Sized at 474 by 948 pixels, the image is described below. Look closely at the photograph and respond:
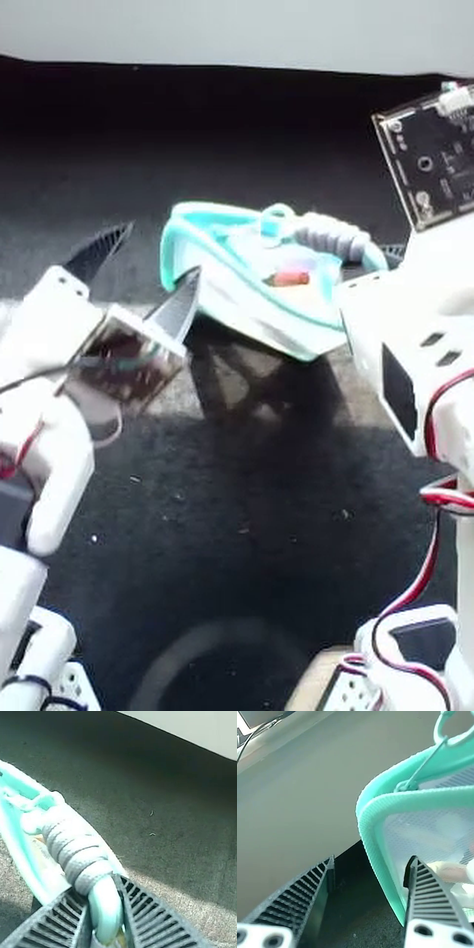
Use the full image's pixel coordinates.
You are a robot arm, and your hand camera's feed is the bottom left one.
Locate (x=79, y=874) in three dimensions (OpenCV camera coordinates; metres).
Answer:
(-0.015, 0.017, 0.115)

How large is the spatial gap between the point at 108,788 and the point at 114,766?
43mm

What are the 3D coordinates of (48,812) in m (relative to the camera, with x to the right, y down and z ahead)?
(-0.029, -0.007, 0.124)

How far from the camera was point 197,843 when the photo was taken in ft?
1.29

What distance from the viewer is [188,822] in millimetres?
409

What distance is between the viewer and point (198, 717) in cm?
42.6

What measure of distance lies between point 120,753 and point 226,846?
0.21 meters

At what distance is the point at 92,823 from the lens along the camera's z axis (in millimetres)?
392

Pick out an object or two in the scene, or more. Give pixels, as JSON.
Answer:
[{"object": "grey cord", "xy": [73, 849]}]

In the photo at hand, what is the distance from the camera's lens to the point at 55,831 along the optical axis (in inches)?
4.71

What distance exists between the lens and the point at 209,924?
345 millimetres

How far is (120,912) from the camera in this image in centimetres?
11.5

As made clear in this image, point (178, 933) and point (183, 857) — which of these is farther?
point (183, 857)

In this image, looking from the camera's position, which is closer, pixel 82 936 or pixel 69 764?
pixel 82 936

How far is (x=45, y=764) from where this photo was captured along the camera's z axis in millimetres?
430

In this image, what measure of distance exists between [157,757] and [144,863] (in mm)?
180

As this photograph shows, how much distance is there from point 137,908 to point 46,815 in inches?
2.12
